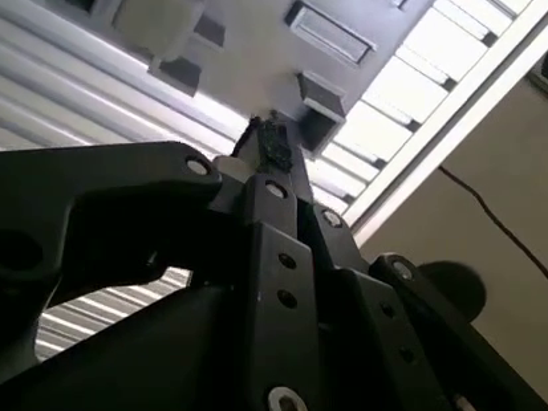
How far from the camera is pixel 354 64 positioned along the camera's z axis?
343 millimetres

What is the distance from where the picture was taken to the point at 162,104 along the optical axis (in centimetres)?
37.4

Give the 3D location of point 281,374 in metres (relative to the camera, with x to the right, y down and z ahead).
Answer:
(0.001, 0.022, 0.069)

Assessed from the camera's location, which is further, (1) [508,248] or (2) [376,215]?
(1) [508,248]

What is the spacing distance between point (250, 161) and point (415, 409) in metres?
0.085

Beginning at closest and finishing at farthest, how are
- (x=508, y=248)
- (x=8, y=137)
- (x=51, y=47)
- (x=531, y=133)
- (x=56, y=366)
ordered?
(x=56, y=366)
(x=51, y=47)
(x=8, y=137)
(x=531, y=133)
(x=508, y=248)

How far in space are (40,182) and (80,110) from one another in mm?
317

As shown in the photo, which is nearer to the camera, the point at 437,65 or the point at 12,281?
the point at 12,281

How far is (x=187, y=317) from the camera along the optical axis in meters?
0.080

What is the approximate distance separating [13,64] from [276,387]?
0.356 meters

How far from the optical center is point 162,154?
105 mm

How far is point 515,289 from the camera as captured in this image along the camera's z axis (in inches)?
65.15

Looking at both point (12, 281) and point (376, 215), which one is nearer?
point (12, 281)

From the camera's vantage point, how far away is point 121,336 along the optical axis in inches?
2.80

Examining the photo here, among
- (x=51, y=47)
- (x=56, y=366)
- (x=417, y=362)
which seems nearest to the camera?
(x=56, y=366)

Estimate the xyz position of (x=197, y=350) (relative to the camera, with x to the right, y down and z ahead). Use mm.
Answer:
(-11, 21, 75)

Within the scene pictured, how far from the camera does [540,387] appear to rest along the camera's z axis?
1977 mm

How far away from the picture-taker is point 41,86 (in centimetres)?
36.0

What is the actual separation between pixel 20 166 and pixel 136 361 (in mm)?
37

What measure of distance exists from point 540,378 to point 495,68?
1903 mm

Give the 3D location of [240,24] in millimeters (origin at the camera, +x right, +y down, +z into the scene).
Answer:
(-22, -118, 334)

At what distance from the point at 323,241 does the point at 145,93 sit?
28.9 cm

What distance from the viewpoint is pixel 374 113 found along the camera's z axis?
1.266 feet
